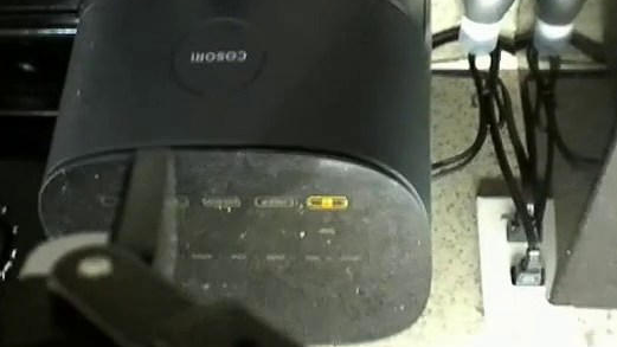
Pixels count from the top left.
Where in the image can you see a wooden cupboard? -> I can't tell, because I don't see any wooden cupboard.
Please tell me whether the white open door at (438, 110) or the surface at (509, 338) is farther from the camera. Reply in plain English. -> This photo doesn't show any white open door.
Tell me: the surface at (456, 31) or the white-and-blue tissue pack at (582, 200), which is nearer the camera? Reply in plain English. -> I don't see a white-and-blue tissue pack.
